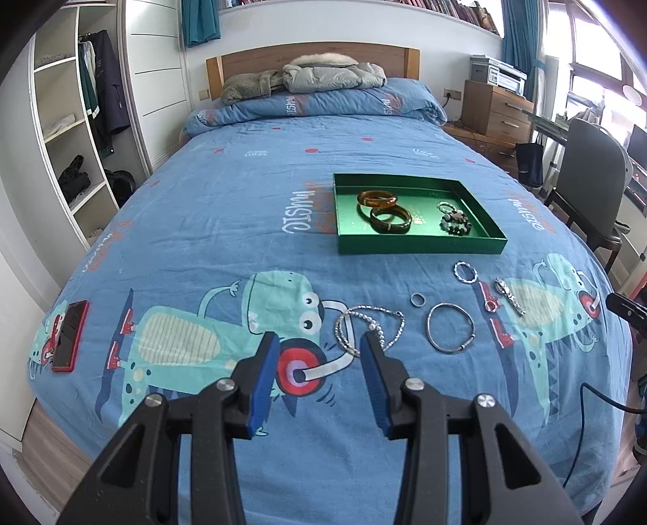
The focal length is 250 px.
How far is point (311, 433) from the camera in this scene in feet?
0.69

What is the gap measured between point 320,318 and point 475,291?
226 mm

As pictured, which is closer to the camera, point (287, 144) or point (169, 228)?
point (169, 228)

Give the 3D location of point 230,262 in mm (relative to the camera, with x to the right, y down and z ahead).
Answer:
(-141, -15, 371)

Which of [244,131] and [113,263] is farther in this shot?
[244,131]

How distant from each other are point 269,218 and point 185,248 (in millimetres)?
167

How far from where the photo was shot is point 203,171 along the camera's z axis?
0.67 meters

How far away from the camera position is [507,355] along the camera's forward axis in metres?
0.24

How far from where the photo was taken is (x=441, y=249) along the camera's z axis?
0.36 m

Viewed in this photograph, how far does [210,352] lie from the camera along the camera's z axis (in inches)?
10.79

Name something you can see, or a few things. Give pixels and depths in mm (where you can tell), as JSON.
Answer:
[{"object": "small silver ring", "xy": [417, 300]}, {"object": "thin silver bangle", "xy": [450, 333]}, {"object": "green flat tray", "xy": [421, 246], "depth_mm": 354}, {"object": "blue dinosaur bed cover", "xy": [202, 226], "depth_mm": 446}]

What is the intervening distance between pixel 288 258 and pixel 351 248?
9.3cm

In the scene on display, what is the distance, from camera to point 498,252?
355 millimetres

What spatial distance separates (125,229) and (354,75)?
4.404 feet

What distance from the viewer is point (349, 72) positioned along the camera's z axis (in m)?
1.06

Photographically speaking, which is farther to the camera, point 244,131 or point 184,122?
point 184,122

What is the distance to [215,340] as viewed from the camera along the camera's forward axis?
284 mm

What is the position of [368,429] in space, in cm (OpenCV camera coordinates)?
(4.8, 15.9, 21.0)
